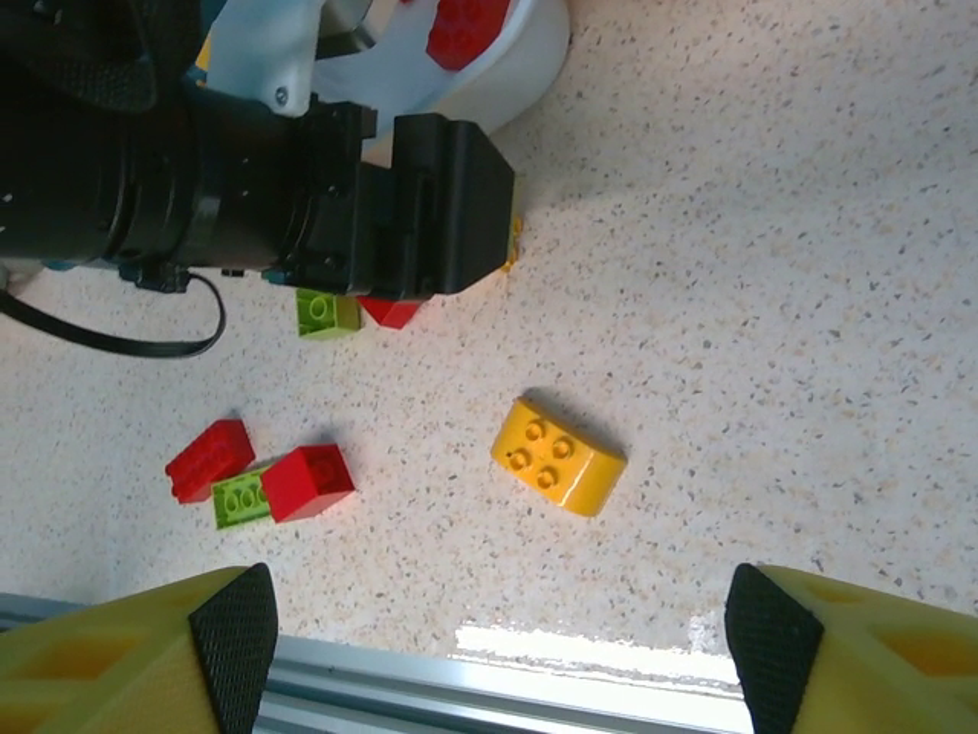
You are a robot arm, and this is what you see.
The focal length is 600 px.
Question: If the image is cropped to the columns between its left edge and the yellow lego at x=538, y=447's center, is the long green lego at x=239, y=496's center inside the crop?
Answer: Yes

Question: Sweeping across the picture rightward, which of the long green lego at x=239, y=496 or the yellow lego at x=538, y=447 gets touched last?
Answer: The yellow lego

